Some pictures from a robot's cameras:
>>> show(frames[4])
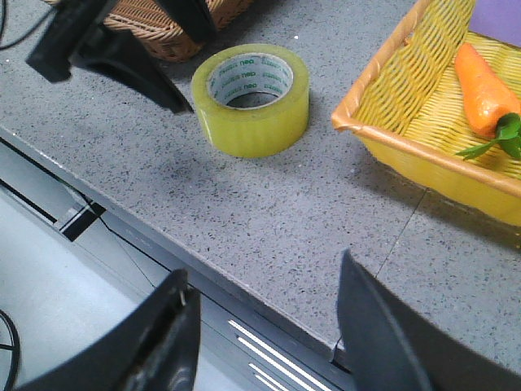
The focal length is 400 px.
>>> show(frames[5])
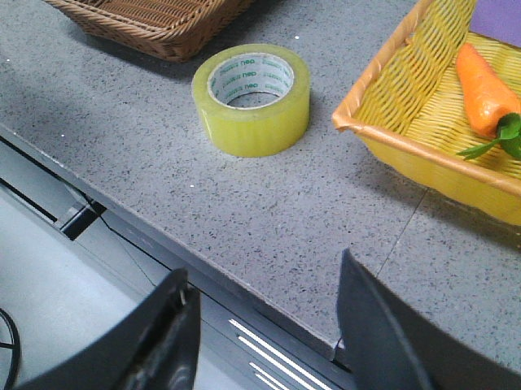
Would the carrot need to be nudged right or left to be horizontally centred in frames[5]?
left

